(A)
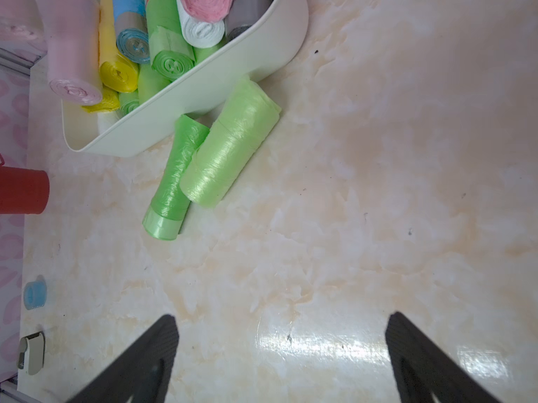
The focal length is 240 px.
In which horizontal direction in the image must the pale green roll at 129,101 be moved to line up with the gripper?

Right

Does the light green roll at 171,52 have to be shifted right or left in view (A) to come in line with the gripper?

Right

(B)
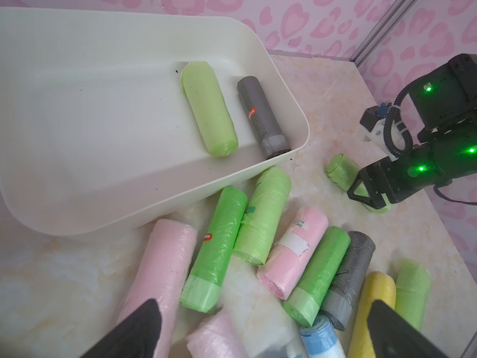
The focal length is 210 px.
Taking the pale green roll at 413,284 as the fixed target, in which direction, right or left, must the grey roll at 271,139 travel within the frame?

Right

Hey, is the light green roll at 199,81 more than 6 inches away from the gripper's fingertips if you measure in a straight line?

Yes

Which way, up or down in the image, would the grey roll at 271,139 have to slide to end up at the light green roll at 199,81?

Up

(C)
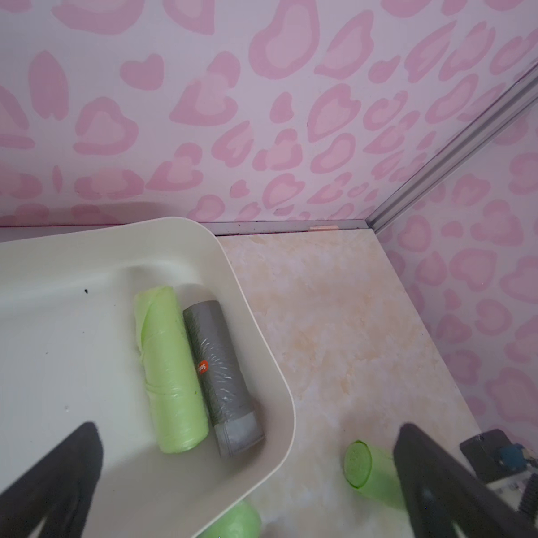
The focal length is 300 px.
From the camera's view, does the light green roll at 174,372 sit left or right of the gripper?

Left

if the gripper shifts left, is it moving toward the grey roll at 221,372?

Yes

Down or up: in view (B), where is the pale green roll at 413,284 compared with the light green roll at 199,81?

Down

